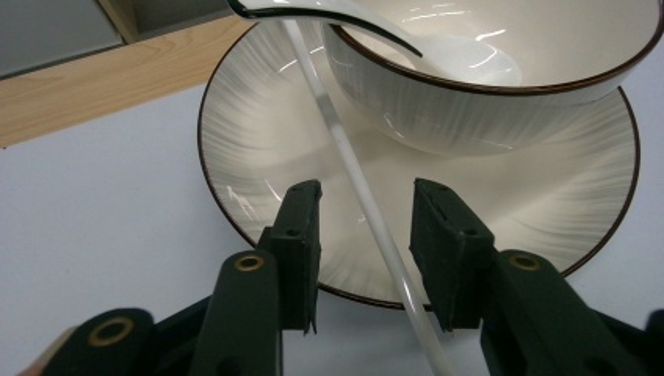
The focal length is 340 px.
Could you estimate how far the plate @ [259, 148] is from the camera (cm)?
16.1 centimeters

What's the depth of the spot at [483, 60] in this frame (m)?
0.157 meters

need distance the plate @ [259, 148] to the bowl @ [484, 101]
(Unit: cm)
10.3 centimeters

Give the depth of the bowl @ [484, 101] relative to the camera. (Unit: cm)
9.3 centimeters

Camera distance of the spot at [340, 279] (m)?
0.113 meters

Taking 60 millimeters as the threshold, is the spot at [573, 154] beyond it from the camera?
yes

